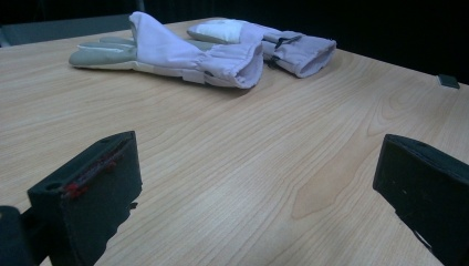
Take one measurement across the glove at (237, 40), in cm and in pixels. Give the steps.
Actual size ≈ 23.9 cm
Edge pixels: (188, 29), (327, 61)
Size in pixels = √((327 - 188)² + (61 - 29)²) = 143 px
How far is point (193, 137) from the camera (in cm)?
21.0
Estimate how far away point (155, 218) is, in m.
0.14
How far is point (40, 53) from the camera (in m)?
0.35
